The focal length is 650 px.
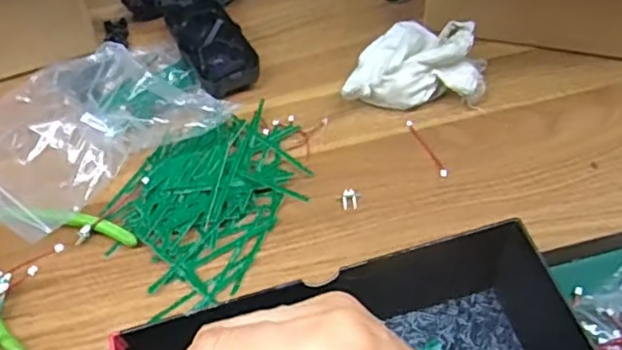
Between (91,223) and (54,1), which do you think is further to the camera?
(54,1)

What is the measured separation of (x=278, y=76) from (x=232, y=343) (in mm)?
361

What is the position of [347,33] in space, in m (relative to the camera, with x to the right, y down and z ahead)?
(0.033, -0.126, 0.575)

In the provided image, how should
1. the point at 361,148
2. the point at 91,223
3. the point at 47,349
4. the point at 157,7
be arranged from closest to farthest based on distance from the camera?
the point at 47,349 < the point at 91,223 < the point at 361,148 < the point at 157,7

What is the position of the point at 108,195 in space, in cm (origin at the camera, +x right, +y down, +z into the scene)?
(-15.1, 1.5, 48.0)

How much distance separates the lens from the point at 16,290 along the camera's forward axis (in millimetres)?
429

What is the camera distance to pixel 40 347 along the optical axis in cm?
40.5

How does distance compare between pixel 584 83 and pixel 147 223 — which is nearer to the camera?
pixel 147 223

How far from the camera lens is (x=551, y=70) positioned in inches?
20.76

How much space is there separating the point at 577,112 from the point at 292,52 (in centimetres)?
23.7

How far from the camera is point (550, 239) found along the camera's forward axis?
0.44m

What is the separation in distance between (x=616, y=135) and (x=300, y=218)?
246 mm

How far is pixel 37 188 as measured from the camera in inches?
18.67

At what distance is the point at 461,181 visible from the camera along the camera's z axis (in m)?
0.47

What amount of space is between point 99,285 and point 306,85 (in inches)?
8.96

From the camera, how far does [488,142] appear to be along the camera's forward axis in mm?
489

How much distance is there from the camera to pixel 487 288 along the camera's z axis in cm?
42.9

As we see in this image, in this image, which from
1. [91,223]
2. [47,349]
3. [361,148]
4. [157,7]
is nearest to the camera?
[47,349]

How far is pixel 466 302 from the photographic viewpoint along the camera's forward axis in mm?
430

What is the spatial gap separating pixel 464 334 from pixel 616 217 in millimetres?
136

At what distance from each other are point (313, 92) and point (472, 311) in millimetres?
214

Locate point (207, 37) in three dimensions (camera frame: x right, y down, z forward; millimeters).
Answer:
(-88, -117, 547)

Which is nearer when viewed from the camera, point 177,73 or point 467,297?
point 467,297
